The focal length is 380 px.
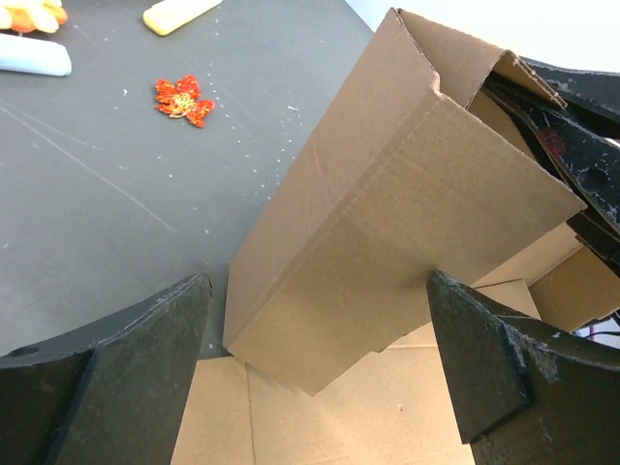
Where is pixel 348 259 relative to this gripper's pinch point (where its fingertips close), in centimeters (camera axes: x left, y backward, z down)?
(-1.2, -0.2, -0.9)

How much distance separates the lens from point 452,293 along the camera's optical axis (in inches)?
4.83

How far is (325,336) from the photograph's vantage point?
18.7 centimetres

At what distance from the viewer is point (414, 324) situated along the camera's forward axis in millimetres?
174

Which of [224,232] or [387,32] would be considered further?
[224,232]

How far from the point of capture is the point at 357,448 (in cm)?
24.2

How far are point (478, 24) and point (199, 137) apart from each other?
51.8 cm

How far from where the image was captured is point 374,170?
0.126 meters

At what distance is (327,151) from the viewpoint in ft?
0.535

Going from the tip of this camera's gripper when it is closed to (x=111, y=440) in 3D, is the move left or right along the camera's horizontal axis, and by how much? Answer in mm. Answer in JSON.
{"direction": "left", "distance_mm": 45}

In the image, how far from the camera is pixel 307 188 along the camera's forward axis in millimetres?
171

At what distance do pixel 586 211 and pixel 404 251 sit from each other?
73 millimetres

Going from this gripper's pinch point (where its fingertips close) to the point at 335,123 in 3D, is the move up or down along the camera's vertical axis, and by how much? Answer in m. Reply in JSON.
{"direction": "up", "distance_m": 0.067}

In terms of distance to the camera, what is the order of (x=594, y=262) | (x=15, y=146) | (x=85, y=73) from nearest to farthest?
1. (x=15, y=146)
2. (x=85, y=73)
3. (x=594, y=262)

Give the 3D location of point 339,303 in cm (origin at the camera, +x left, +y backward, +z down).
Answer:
(-1.1, -16.9, 3.2)

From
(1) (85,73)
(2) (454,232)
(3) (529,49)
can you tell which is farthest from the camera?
(3) (529,49)

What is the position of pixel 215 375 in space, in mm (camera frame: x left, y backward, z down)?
(57, -215, 81)

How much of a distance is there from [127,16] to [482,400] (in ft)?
1.239

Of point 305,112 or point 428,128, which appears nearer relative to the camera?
point 428,128

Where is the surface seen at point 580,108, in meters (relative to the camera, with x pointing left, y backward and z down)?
(-0.092, -0.129, -0.043)

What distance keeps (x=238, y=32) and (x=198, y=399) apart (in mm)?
364

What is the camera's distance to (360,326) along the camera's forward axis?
179 millimetres

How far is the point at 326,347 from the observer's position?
193 millimetres

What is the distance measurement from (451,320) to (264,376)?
14.4 cm

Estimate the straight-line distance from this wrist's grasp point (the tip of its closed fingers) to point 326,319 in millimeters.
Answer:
36

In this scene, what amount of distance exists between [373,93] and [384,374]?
214mm

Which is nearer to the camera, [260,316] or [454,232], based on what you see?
[454,232]
